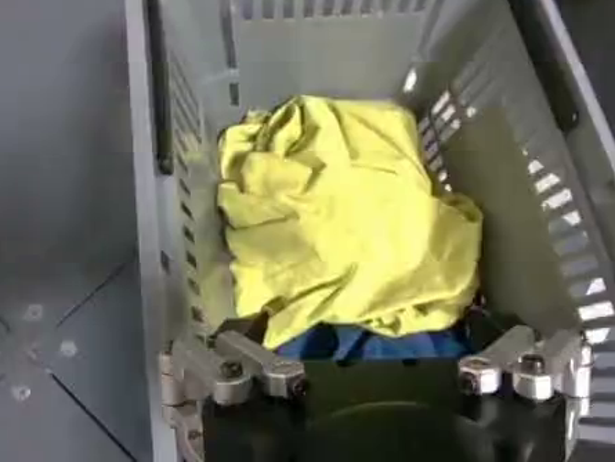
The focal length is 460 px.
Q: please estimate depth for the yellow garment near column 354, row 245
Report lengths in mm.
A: 407 millimetres
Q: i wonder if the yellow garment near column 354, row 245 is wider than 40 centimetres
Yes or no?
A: no
